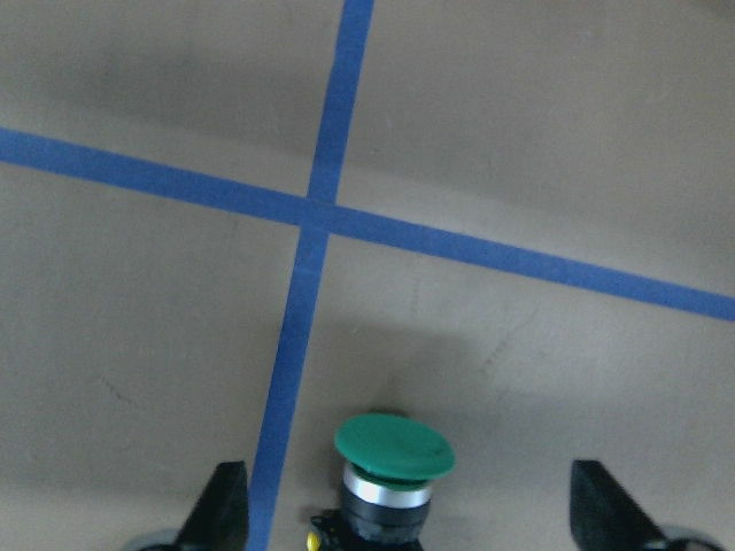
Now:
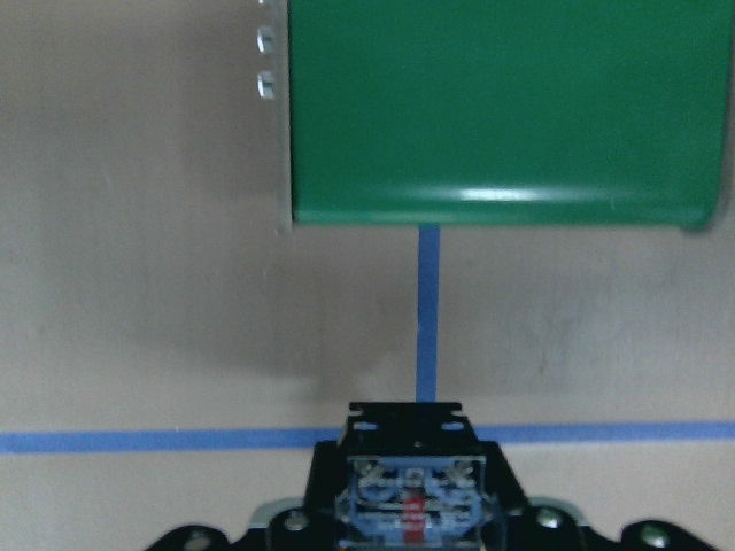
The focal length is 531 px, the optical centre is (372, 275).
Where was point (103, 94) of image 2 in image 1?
out of view
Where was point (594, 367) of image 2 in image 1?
[552, 187]
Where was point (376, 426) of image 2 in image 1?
moved
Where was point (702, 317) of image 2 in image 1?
[687, 159]
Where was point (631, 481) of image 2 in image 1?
[573, 355]
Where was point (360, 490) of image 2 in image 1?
moved
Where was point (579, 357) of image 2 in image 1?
[536, 168]
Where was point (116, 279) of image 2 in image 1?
out of view
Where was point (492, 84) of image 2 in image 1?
out of view
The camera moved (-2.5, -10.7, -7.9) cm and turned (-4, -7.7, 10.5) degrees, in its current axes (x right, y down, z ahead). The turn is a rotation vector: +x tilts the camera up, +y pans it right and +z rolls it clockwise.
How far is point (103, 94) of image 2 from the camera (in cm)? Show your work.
Same point in image 1: out of view, so can't triangulate
Depth by eye ≈ 22.8 cm
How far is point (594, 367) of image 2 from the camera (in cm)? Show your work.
Same point in image 1: (552, 187)
Lens distortion: small
Corrected for the turn = (552, 187) rotated by (4, 7.7, -10.5) degrees = (615, 102)
Disparity in y = 102 - 367 = -265 px
Pixels from centre = 102 - 275 = -173 px
Depth = (focal length * move down - pixels from centre * move ahead) / disparity = (531 * (-10.7) - (-173) * (-7.9)) / (-265) = (-5681.7 - 1366.7) / (-265) = -7048.4 / (-265) = 26.6 cm
